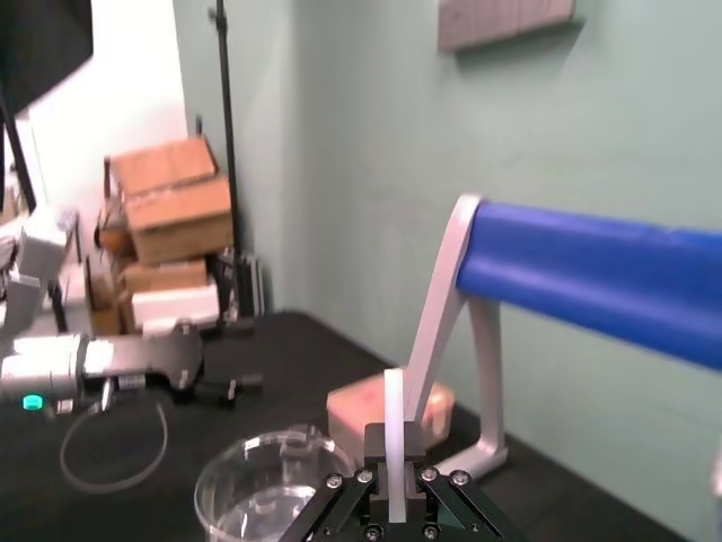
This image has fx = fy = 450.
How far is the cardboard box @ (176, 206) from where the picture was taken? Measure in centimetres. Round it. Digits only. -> 171
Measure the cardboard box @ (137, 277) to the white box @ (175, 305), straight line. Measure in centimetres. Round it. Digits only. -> 17
